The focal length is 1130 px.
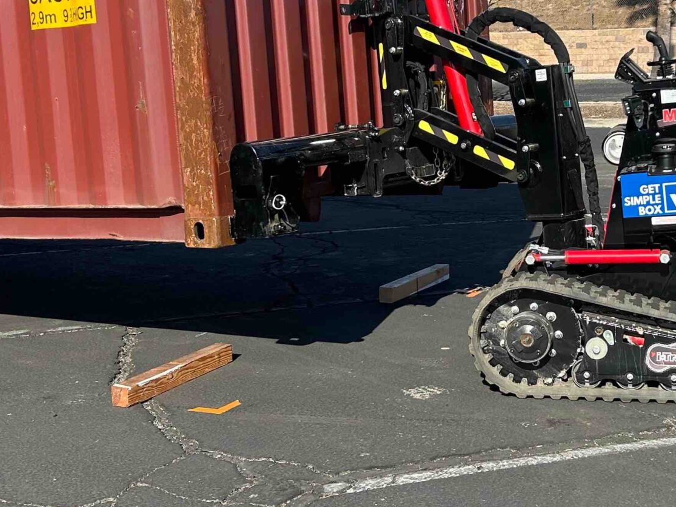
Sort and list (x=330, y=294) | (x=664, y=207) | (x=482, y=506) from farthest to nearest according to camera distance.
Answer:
(x=330, y=294)
(x=664, y=207)
(x=482, y=506)

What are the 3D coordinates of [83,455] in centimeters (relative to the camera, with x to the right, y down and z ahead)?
(-109, 86, 511)

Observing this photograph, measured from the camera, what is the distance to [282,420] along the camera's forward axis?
537 cm

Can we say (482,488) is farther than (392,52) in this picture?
No

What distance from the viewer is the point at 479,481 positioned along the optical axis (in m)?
4.46

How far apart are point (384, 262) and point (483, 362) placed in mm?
3666

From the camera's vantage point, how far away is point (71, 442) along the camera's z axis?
17.3ft

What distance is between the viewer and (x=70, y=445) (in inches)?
207

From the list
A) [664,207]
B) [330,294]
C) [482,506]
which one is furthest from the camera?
[330,294]

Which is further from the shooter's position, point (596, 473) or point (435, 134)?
point (435, 134)

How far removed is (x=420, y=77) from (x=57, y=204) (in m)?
2.00

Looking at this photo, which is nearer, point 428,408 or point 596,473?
point 596,473

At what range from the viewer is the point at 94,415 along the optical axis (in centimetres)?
567

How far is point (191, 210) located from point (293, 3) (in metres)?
1.23

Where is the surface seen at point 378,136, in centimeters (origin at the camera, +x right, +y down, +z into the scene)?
(21, -61, 594)

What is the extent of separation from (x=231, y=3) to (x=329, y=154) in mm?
882

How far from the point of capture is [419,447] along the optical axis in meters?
4.87

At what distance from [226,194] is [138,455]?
127cm

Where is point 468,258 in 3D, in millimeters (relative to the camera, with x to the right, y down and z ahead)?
(1038, 41, 8978)

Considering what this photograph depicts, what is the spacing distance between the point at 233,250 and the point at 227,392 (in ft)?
13.6

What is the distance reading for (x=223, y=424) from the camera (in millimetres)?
5386

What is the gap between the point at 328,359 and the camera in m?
6.38

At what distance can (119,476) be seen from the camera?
15.8ft
